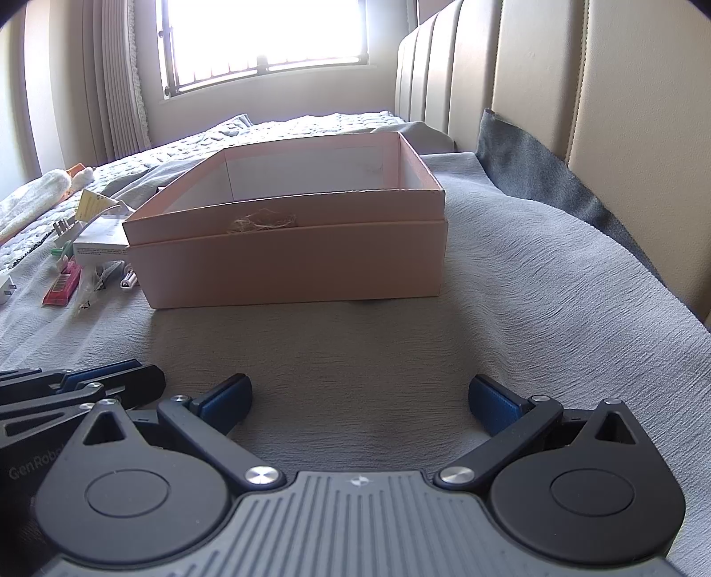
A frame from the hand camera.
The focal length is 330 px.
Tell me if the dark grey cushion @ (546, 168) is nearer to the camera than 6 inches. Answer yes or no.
No.

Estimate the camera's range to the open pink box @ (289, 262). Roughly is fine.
About 7 inches.

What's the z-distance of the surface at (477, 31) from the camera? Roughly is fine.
About 14 inches.

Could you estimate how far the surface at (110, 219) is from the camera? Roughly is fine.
About 10 inches.

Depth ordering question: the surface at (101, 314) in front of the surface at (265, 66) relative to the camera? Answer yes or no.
Yes.

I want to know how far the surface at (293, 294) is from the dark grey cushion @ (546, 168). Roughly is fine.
About 10 inches.

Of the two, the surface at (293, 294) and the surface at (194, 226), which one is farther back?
The surface at (293, 294).

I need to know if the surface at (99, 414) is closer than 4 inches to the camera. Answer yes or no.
Yes.

